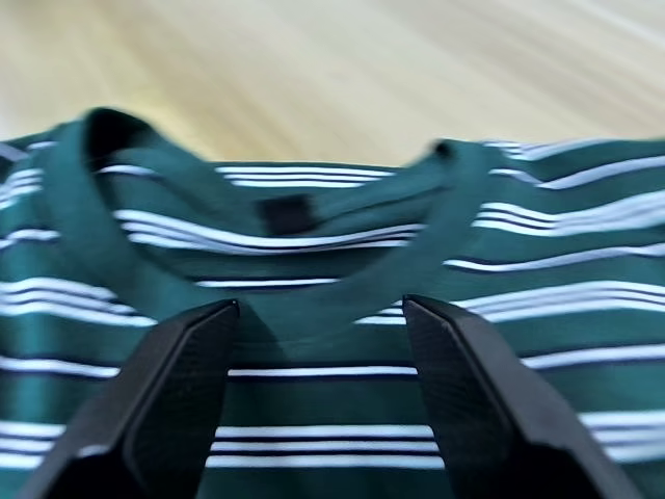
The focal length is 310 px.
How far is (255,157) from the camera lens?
0.155 m

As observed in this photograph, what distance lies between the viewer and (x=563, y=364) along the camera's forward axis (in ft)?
0.338

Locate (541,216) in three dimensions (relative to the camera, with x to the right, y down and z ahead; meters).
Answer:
(0.083, -0.020, 0.126)

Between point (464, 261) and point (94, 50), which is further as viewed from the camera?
point (94, 50)

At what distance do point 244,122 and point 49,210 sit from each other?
9.6 cm

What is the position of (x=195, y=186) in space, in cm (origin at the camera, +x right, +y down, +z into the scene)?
(-5.4, -3.2, 12.5)

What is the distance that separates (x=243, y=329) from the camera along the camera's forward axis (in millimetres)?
103

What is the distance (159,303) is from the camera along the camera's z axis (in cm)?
10.5

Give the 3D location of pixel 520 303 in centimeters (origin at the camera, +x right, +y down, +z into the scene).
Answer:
(6.6, 1.2, 11.1)

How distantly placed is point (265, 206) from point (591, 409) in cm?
13.1

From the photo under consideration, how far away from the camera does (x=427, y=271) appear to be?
0.368ft

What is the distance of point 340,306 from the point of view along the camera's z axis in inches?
4.13

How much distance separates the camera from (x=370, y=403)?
0.095 meters

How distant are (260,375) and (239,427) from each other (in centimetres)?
1.5

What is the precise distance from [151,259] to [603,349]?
154 millimetres

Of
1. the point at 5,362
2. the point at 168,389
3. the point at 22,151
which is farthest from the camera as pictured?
the point at 22,151

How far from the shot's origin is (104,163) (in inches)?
5.22

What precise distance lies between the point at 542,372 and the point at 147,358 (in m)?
0.115

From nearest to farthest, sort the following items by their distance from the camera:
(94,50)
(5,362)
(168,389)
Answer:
(168,389), (5,362), (94,50)

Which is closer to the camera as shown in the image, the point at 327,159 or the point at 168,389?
the point at 168,389

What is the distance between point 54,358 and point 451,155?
6.46 inches

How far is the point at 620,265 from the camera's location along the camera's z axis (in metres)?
0.114

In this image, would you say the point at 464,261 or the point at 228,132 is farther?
the point at 228,132
